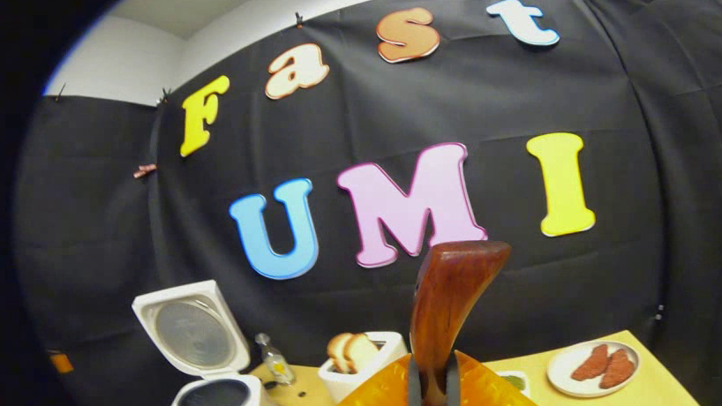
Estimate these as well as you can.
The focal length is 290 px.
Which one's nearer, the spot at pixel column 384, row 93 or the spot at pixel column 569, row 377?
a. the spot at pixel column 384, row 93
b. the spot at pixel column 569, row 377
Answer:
b. the spot at pixel column 569, row 377
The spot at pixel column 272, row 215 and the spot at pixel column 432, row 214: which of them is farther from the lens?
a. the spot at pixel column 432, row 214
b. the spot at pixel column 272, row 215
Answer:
b. the spot at pixel column 272, row 215
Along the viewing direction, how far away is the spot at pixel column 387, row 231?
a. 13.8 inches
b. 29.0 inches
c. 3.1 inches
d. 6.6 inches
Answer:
b. 29.0 inches
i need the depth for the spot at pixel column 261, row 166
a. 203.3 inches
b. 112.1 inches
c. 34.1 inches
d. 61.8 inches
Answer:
c. 34.1 inches
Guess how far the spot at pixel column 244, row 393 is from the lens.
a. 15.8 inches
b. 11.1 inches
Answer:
a. 15.8 inches
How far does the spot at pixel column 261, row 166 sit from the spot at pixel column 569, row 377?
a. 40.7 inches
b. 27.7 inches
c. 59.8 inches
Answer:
a. 40.7 inches
